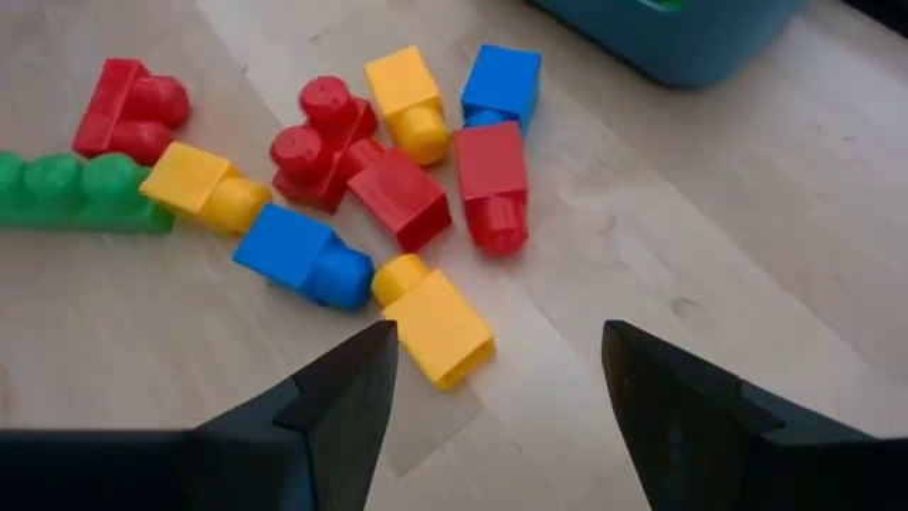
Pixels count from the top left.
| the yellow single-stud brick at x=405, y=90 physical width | 3.0 cm. |
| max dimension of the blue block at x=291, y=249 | 6.2 cm. |
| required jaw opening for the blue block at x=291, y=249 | 3.1 cm. |
